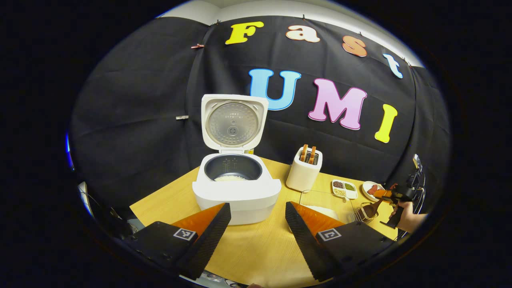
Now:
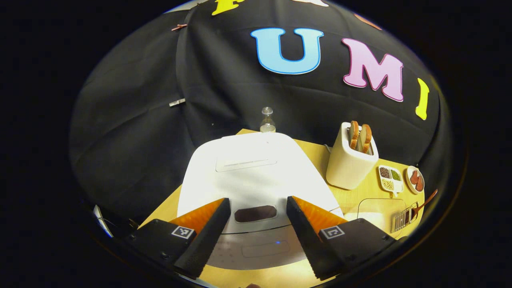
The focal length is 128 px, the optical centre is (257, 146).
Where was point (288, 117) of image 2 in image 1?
[264, 141]
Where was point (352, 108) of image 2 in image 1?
[314, 137]
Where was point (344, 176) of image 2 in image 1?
[296, 180]
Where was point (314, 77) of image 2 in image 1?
[287, 113]
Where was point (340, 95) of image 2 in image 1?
[304, 127]
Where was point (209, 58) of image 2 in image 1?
[215, 88]
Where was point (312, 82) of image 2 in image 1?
[285, 116]
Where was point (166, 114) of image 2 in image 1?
[171, 124]
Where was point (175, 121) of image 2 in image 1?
[177, 131]
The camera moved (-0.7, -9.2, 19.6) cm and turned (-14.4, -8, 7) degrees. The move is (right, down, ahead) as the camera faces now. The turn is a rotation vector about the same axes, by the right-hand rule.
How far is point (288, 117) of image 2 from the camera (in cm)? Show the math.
Same point in image 1: (264, 141)
Lens distortion: too large to triangulate
Depth ~ 56.3 cm
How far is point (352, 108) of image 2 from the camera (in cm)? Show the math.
Same point in image 1: (314, 137)
Lens distortion: too large to triangulate
Depth ~ 41.0 cm
